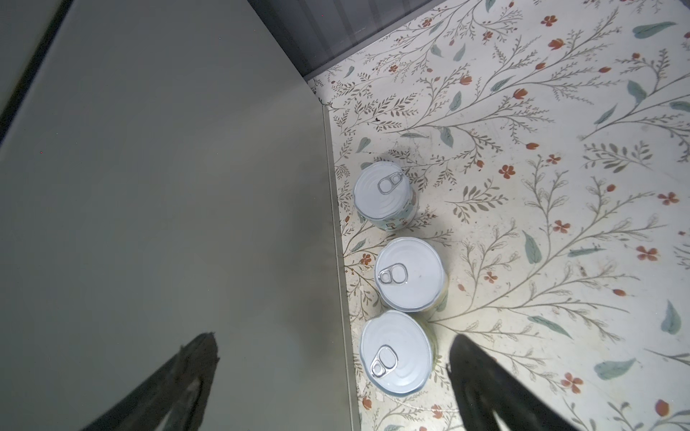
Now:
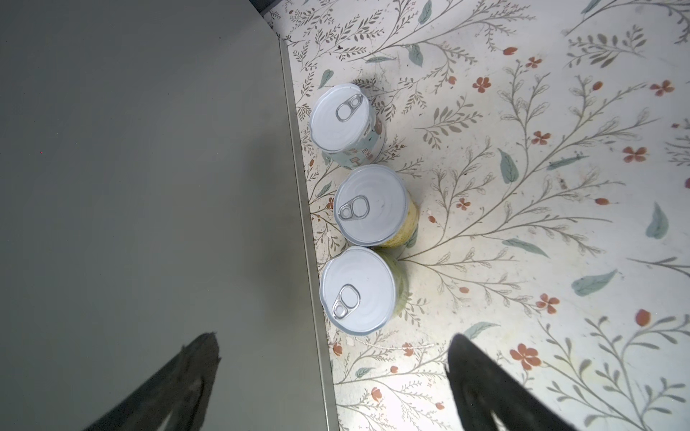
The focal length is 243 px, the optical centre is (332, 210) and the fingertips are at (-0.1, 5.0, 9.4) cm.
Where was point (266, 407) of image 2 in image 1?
out of view
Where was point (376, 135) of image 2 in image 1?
[412, 206]
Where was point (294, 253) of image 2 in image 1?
[327, 303]
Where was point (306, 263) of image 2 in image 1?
[340, 314]
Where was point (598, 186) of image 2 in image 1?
[615, 277]
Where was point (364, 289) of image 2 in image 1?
[401, 352]
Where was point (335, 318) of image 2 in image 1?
[373, 376]
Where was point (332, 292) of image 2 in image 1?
[371, 351]
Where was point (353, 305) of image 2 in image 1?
[390, 366]
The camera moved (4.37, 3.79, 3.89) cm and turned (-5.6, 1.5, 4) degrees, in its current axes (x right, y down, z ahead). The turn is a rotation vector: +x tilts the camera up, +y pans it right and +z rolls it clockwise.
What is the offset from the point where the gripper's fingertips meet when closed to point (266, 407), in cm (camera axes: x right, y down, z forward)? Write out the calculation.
Same point in image 1: out of view, so can't triangulate
Depth by eye ~ 20.4 cm
Right of the camera ~ -5.5 cm
Down from the camera ~ 15.6 cm
Offset = (right, down, depth) - fingertips = (-5.5, 15.6, 20.4) - (-0.1, 5.0, 9.4) = (-5.4, 10.6, 11.0) cm
Between the fingers? no
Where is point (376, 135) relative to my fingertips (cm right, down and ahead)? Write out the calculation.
Same point in image 1: (412, 206)
Lens distortion: small, but non-square pixels can throw off triangulation
Depth by eye ~ 27.6 cm
Right of the camera ~ 5.0 cm
Down from the camera ~ -8.0 cm
Offset = (right, down, depth) - fingertips = (5.0, -8.0, 27.6) - (-0.1, 5.0, 9.4) = (5.1, -13.0, 18.2) cm
Between the fingers? no
